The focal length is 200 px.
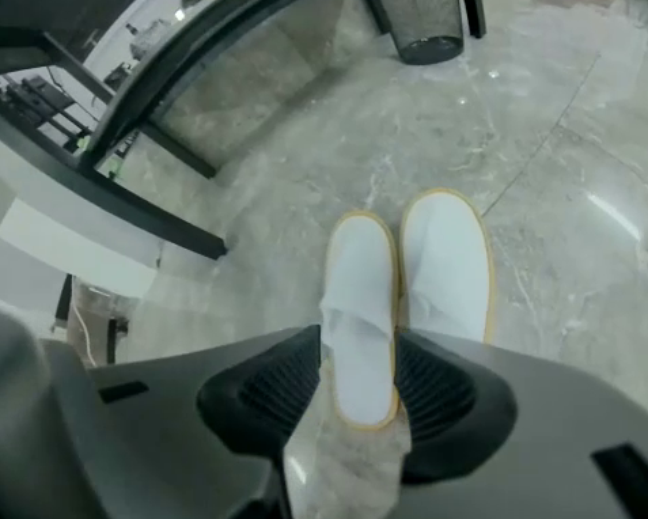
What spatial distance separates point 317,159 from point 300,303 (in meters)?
0.300

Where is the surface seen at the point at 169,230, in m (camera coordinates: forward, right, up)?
(0.366, -0.310, 0.048)

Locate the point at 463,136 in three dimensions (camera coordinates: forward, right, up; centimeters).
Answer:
(24.6, 22.4, 19.6)

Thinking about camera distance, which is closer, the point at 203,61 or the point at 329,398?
the point at 329,398

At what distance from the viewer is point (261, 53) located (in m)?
0.492

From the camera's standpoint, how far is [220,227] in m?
0.540

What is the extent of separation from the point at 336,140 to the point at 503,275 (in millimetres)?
404

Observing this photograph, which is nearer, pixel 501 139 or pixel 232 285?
pixel 501 139

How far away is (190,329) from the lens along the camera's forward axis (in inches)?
18.95

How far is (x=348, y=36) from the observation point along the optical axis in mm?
517

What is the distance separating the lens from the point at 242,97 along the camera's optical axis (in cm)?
58.7

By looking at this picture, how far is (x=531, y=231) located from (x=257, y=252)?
0.456 meters

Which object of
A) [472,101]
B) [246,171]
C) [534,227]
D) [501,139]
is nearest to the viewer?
[534,227]

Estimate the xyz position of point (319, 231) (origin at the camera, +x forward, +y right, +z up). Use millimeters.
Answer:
(344, -7, 47)

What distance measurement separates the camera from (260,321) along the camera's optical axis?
1.180ft

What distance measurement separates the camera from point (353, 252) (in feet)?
0.886

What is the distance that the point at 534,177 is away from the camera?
0.570ft

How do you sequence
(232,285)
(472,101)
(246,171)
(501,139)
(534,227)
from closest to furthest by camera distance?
(534,227), (501,139), (472,101), (232,285), (246,171)

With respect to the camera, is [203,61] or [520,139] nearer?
[520,139]

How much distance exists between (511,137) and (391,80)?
0.350 metres

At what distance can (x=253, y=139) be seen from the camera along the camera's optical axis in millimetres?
651

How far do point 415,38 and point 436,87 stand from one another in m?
0.316

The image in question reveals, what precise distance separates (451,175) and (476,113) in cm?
15.5
